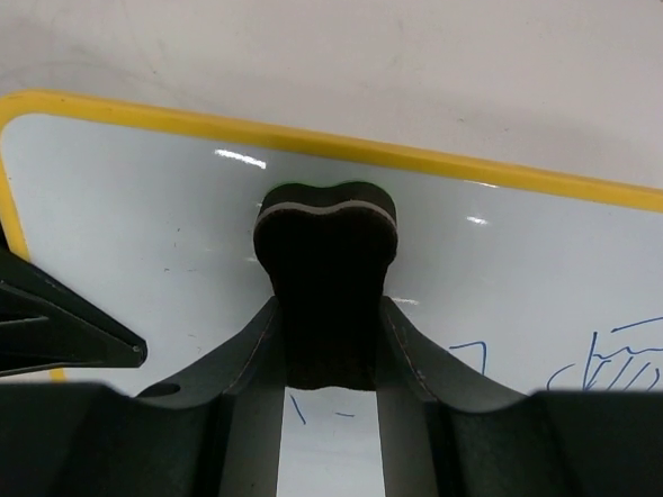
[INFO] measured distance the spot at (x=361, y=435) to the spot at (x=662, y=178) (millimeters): 278
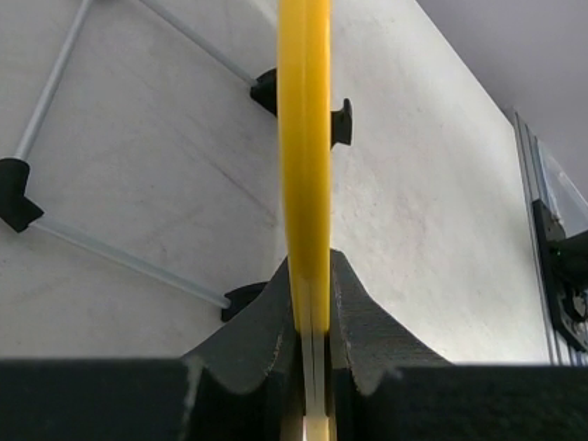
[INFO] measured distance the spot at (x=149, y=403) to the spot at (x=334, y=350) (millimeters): 58
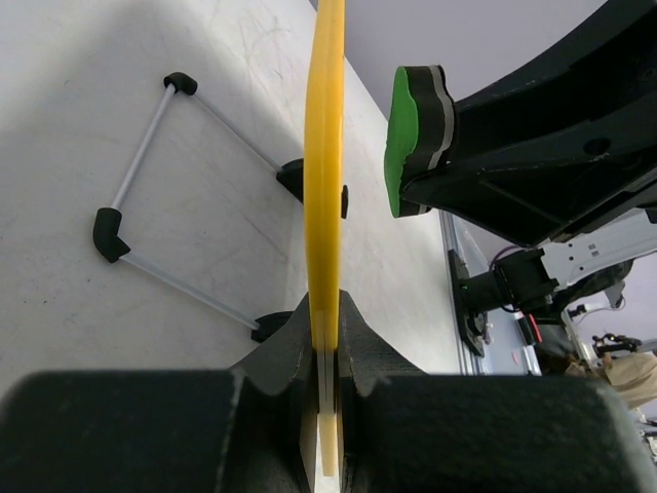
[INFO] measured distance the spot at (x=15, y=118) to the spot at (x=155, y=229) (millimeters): 77
